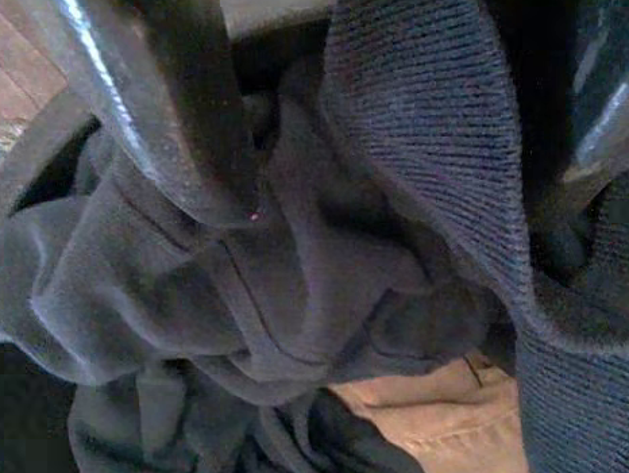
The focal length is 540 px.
Need depth of pixel (334, 91) from the camera. Answer: 9.0 cm
Depth of pixel (76, 320) from the viewer? Answer: 12.6 cm
Who's closer to the camera, pixel (481, 14) or pixel (390, 388)? Answer: Pixel (481, 14)
Of pixel (294, 226) and pixel (251, 384), which has the smaller depth? Answer: Pixel (294, 226)
Give me the direct distance from pixel (390, 388) to pixel (388, 237). Answer: 13.1 cm
